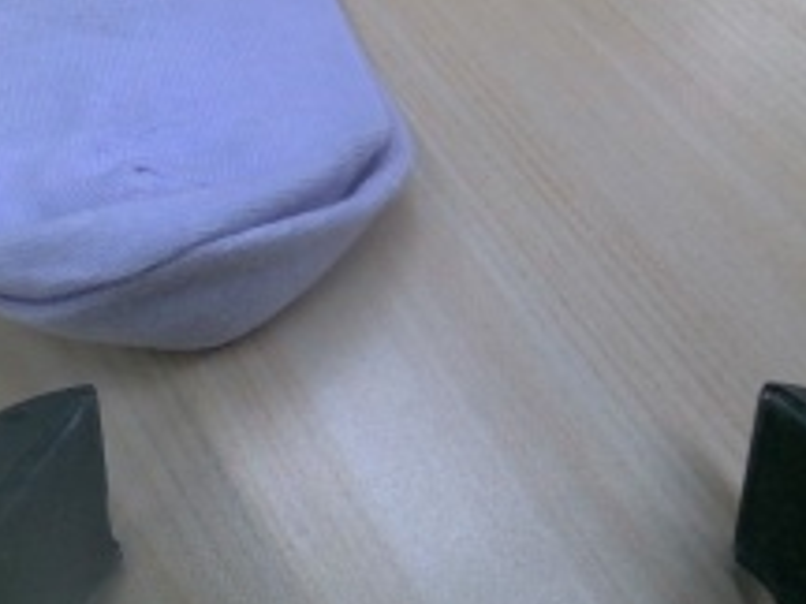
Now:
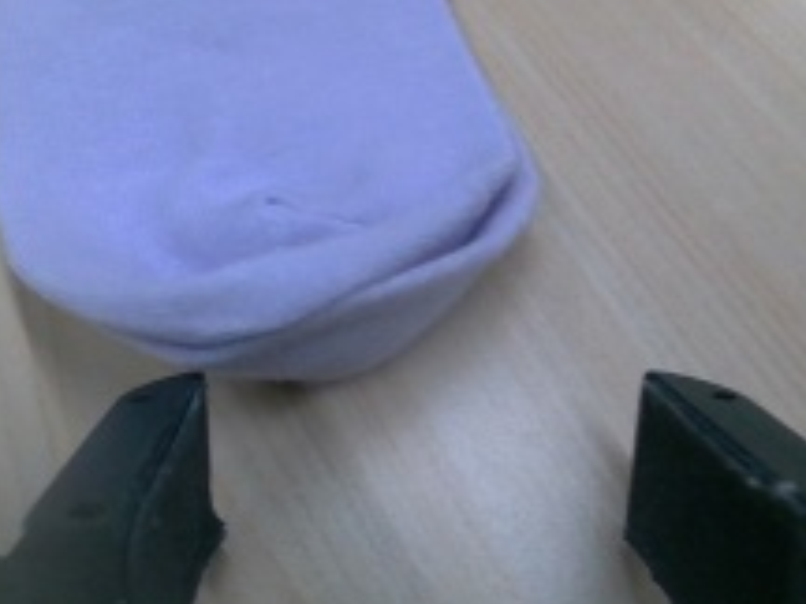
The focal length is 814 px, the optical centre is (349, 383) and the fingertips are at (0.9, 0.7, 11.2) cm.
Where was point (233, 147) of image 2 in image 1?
[109, 123]
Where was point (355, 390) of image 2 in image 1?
[231, 362]
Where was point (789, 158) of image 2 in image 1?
[668, 138]
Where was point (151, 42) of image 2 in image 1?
[32, 27]
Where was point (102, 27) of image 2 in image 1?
out of view
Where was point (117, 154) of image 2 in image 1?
out of view
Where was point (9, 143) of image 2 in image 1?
out of view
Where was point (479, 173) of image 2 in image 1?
[347, 137]
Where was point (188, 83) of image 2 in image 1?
[69, 66]
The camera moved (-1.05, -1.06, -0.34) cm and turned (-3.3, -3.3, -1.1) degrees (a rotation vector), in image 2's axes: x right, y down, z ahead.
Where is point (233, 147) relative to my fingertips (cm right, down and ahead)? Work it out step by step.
In image 1: (109, 123)
Lens distortion: small
Without the rotation = (109, 123) rotated by (3.3, 3.3, 1.1) degrees = (160, 71)
Parallax in y = 71 - 147 = -76 px
Pixels from centre = 71 - 383 = -312 px
Depth = (focal length · move down - pixels from centre · move ahead) / parallax = (814 · (-1.06) - (-312) · (-0.34)) / (-76) = (-862.84 - 106.08) / (-76) = -968.92 / (-76) = 12.7 cm
Right of the camera = (x - centre x) · depth / focal length = (233 - 349) · 12.7 / 814 = -1.8 cm
Down from the camera = (y - centre y) · depth / focal length = (147 - 383) · 12.7 / 814 = -3.7 cm
Offset = (right, down, depth) - fingertips = (-1.8, -3.7, 12.7) - (0.9, 0.7, 11.2) = (-2.7, -4.4, 1.5) cm
Between the fingers? no
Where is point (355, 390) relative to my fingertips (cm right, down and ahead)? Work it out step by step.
In image 1: (231, 362)
Lens distortion: small
Without the rotation = (231, 362) rotated by (3.3, 3.3, 1.1) degrees = (279, 313)
Parallax in y = 313 - 390 = -77 px
Pixels from centre = 313 - 383 = -70 px
Depth = (focal length · move down - pixels from centre · move ahead) / parallax = (814 · (-1.06) - (-70) · (-0.34)) / (-77) = (-862.84 - 23.8) / (-77) = -886.64 / (-77) = 11.5 cm
Right of the camera = (x - centre x) · depth / focal length = (355 - 349) · 11.5 / 814 = 0.1 cm
Down from the camera = (y - centre y) · depth / focal length = (390 - 383) · 11.5 / 814 = 0.1 cm
Offset = (right, down, depth) - fingertips = (0.1, 0.1, 11.5) - (0.9, 0.7, 11.2) = (-0.8, -0.6, 0.3) cm
Between the fingers? yes
